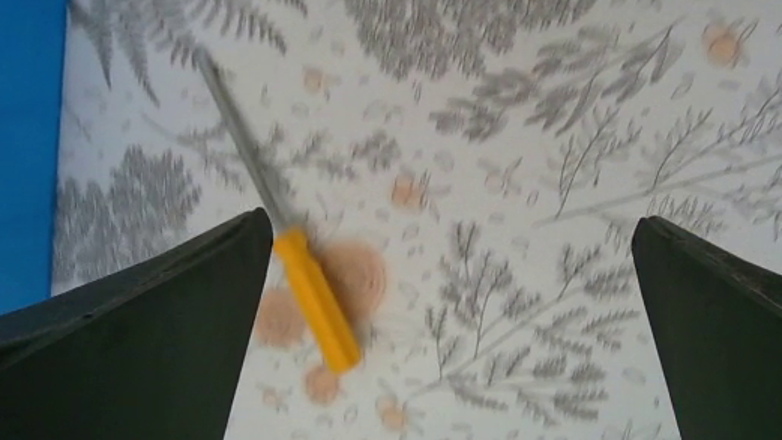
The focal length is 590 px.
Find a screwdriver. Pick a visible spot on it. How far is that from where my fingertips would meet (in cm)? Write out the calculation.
Where the fingertips would meet: pixel (449, 228), depth: about 14.9 cm
Screwdriver: pixel (321, 308), depth: about 26.2 cm
Forward = object depth - fingertip depth = 26.2 - 14.9 = 11.3 cm
Right of the fingertips: about -5.8 cm
Down from the fingertips: about 5.0 cm
Distance = sqrt(forward^2 + right^2 + down^2) = sqrt(11.3^2 + (-5.8)^2 + 5.0^2) = 13.7 cm
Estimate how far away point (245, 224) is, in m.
0.134
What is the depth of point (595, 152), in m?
0.247
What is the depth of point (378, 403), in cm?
28.1
